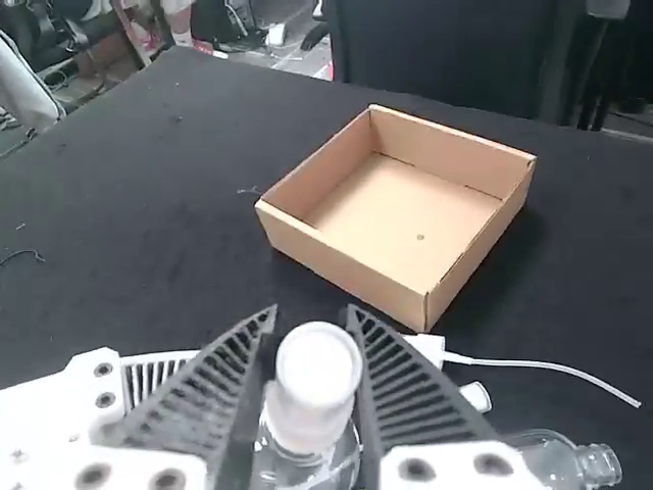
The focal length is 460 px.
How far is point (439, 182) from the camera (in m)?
0.379
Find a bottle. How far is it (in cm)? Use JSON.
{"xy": [304, 397], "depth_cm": 10.9}
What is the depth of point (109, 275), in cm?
38.7
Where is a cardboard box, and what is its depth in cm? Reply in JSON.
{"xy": [398, 208], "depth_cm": 37.0}
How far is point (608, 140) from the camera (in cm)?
38.4
